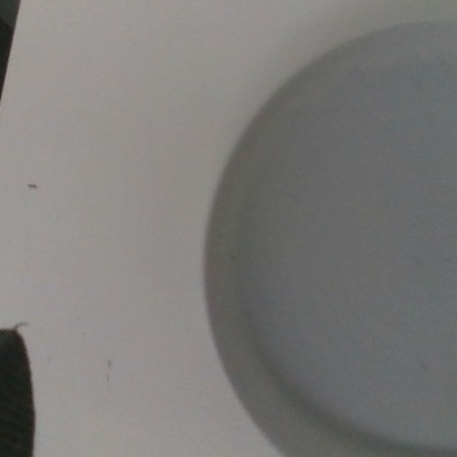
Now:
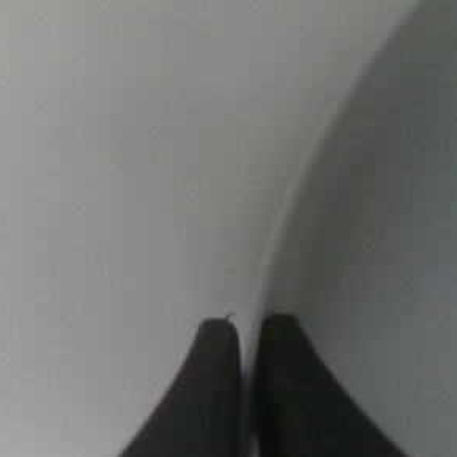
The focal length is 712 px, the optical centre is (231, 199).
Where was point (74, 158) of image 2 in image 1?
[174, 140]
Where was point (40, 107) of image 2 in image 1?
[164, 114]
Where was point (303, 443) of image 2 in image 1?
on the gripper
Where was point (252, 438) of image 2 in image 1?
on the gripper
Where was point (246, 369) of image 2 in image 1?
on the gripper
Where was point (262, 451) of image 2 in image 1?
on the gripper
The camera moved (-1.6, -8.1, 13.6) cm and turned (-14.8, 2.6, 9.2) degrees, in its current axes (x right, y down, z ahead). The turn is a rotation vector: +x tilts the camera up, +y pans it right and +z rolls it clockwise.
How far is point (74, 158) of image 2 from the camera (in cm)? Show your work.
Match in image 1: (174, 140)
Lens distortion: small
Without the rotation = (174, 140) rotated by (14.8, -2.6, -9.2) degrees = (113, -40)
Disparity in y = -40 − 158 = -198 px
Pixels from centre = -40 − 199 = -239 px
Depth = (focal length × move down − pixels from centre × move ahead) / disparity = (712 × (-8.1) − (-239) × 13.6) / (-198) = (-5767.2 − (-3250.4)) / (-198) = -2516.8 / (-198) = 12.7 cm
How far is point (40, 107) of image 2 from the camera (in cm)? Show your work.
Match in image 1: (164, 114)
Lens distortion: small
Without the rotation = (164, 114) rotated by (14.8, -2.6, -9.2) degrees = (96, -67)
Disparity in y = -67 − 107 = -174 px
Pixels from centre = -67 − 199 = -266 px
Depth = (focal length × move down − pixels from centre × move ahead) / disparity = (712 × (-8.1) − (-266) × 13.6) / (-174) = (-5767.2 − (-3617.6)) / (-174) = -2149.6 / (-174) = 12.4 cm
